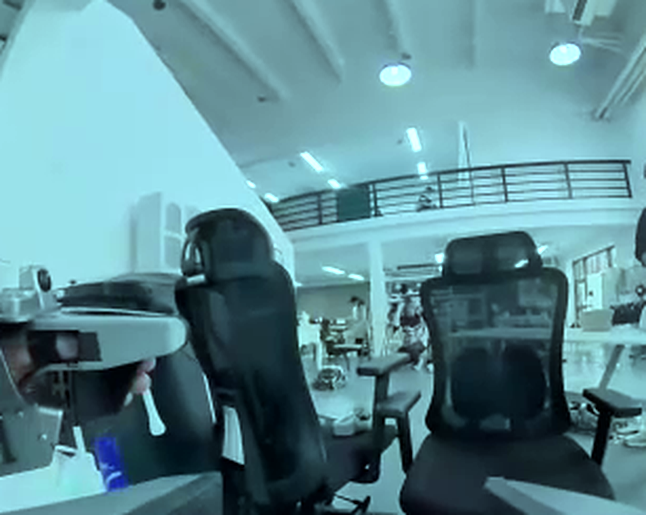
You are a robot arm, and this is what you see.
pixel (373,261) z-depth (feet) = 20.4
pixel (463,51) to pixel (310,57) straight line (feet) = 9.8
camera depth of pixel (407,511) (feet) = 1.8
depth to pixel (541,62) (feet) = 16.9
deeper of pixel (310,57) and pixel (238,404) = pixel (310,57)
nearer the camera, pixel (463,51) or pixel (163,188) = pixel (163,188)
